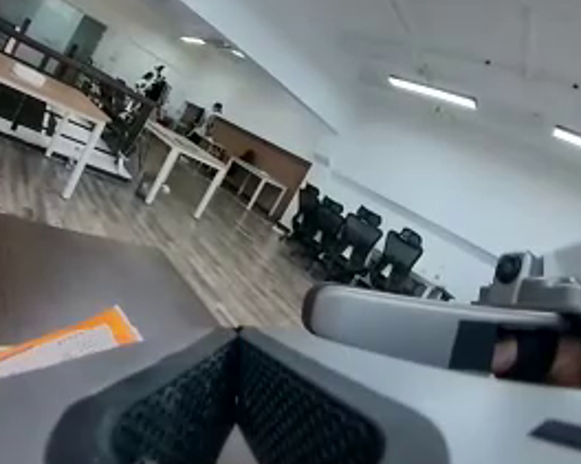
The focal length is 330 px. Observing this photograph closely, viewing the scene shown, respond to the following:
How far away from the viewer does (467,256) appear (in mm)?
4581

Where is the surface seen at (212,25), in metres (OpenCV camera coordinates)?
(-0.823, -2.294, 3.169)

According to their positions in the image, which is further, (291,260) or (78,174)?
(291,260)

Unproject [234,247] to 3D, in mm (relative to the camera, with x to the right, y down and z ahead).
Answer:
(-600, 174, 3589)

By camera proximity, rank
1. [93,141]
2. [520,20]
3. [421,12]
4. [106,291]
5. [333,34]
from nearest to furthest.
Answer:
[106,291] < [93,141] < [520,20] < [421,12] < [333,34]

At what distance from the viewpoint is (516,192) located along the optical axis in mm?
4311

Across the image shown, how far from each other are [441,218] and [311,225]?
189.7cm

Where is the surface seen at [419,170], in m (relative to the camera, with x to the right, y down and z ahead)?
(1.992, -0.898, 5.008)

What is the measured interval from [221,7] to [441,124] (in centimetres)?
366.5

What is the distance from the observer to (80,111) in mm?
1885

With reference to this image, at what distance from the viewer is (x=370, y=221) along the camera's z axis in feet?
13.173

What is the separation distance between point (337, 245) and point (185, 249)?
6.935ft

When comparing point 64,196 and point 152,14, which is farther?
point 152,14

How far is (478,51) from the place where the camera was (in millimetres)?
3263

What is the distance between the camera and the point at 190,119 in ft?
17.720

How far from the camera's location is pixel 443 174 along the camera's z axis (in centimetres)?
482.9

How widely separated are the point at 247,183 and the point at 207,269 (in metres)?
3.546

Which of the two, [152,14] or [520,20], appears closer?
[520,20]

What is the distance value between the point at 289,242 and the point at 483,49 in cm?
370.7

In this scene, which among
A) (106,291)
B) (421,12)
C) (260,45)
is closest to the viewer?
(106,291)

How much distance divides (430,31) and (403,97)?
1808mm

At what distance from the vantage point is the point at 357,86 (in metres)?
5.501

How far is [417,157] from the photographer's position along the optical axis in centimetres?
504.1
